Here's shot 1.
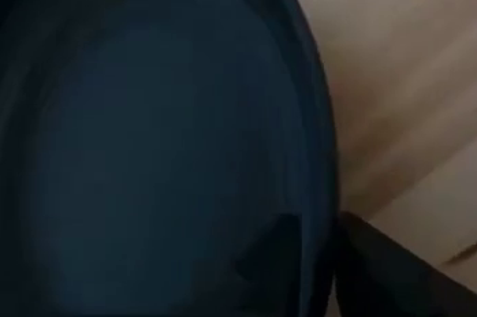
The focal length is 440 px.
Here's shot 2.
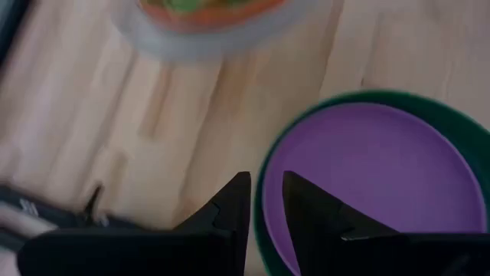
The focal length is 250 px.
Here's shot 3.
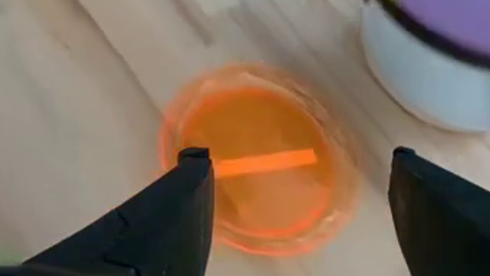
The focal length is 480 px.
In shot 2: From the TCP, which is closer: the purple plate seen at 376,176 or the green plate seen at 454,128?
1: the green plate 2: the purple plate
2
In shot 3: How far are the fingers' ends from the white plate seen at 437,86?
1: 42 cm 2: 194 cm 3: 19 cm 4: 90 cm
1
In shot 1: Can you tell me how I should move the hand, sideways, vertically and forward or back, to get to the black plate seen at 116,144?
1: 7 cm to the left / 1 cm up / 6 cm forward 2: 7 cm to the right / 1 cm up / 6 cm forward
1
